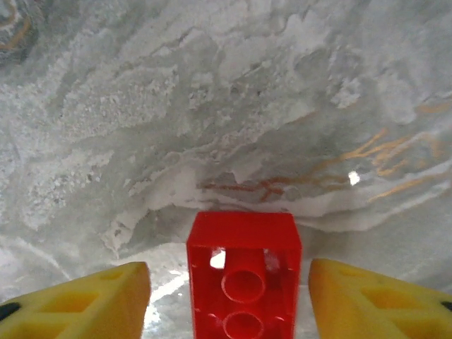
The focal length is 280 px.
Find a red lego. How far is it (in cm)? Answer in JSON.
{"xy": [244, 299], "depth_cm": 8.2}
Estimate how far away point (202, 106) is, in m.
0.09
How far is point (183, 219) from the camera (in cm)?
10.0
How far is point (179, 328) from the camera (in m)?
0.12
